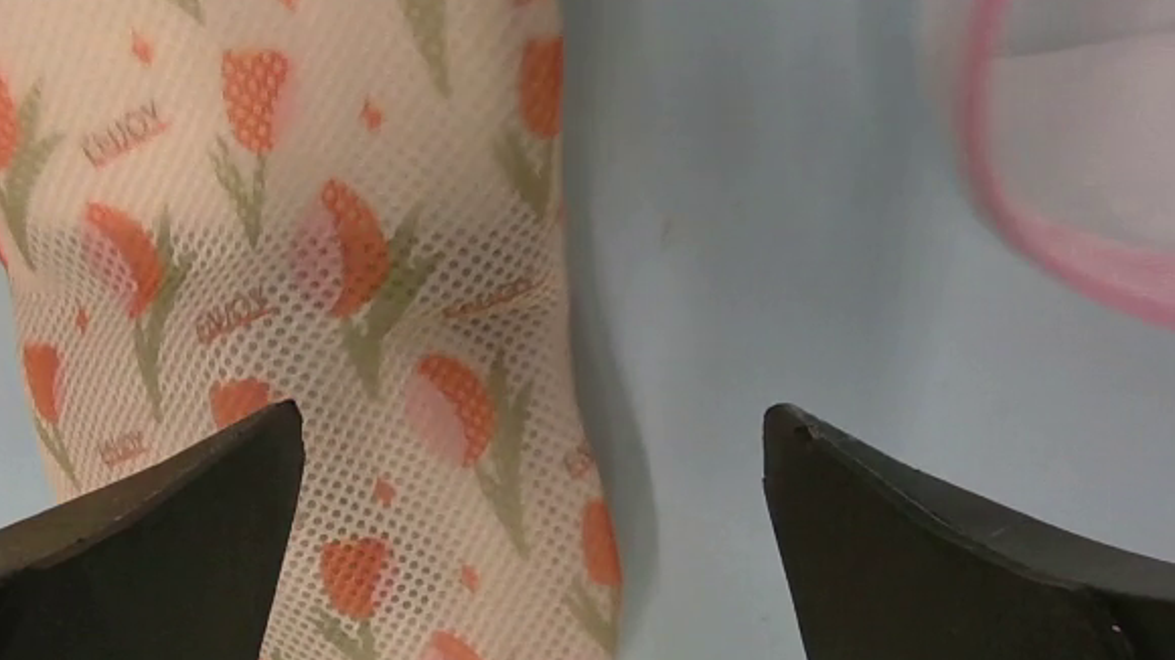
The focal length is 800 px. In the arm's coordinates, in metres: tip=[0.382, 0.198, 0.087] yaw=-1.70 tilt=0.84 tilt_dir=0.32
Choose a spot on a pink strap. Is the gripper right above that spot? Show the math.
Pink strap: pixel (1123, 276)
Where the gripper would land: (639, 362)
Offset right in the image ≈ 0.095 m
Offset up in the image ≈ 0.028 m
Image right, in the arm's axes = (cos(yaw), sin(yaw)) = (cos(-1.70), sin(-1.70)) = (-0.129, -0.992)
Image up, in the arm's axes = (-sin(yaw), cos(yaw)) = (0.992, -0.129)
Move = offset right * image right + offset up * image up = 0.095 * (-0.129, -0.992) + 0.028 * (0.992, -0.129) = (0.016, -0.098) m
Target = tip + move = (0.382, 0.198) + (0.016, -0.098) = (0.398, 0.100) m
Length of the move = sqrt(0.016^2 + (-0.098)^2) = 0.099 m
Lined up (within 0.02 m)? 0.099 >= 0.02, so no
